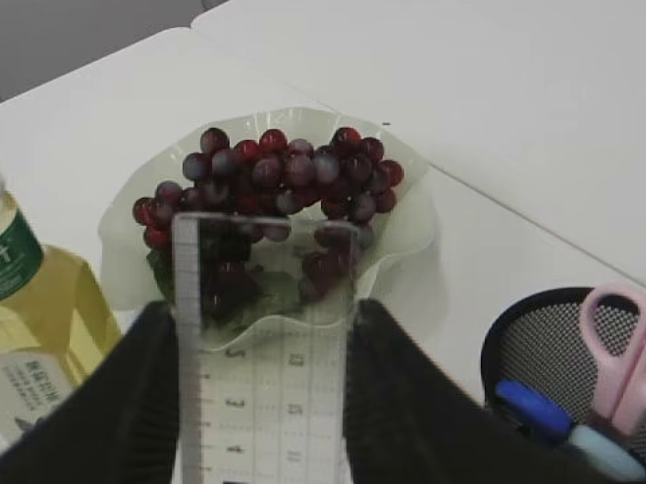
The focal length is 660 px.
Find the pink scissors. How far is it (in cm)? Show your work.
Location: (626, 389)
Opposite edges: (636, 291), (636, 429)
Apparent span = 429 - 291 = 138 px
Physical span ~ 5.2 cm
Distance from the camera = focal length * physical span / apparent span = 660 * 5.2 / 138 = 24.9 cm
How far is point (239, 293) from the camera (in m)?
0.110
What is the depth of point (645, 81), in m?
0.541
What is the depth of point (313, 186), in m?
0.404
